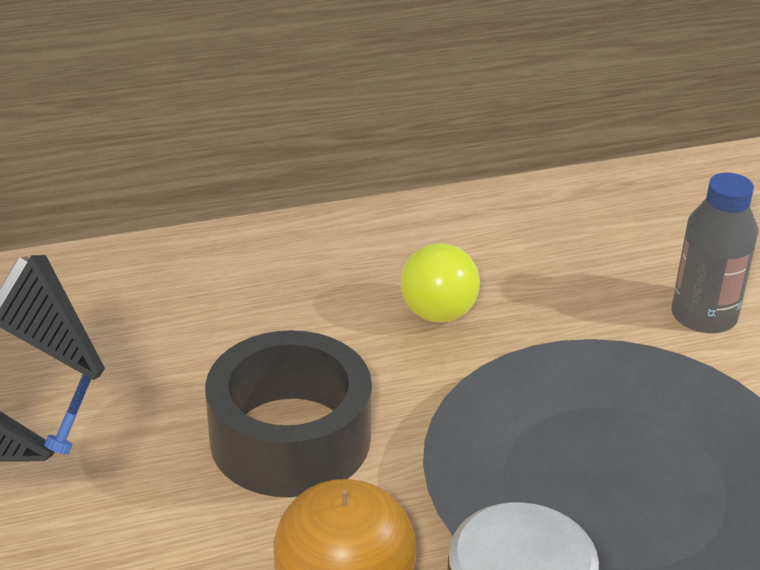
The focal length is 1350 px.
Looking at this photo, what's the depth of the ball at 440,283? Answer: 94.2 cm.
How far back from the lens is the bottle at 716,257? Answer: 93.4 cm.
Estimate depth: the plate at 607,451. Answer: 87.2 cm.
If I'm looking through this camera, how far away is the bolt at 60,439? Answer: 61.8 cm.
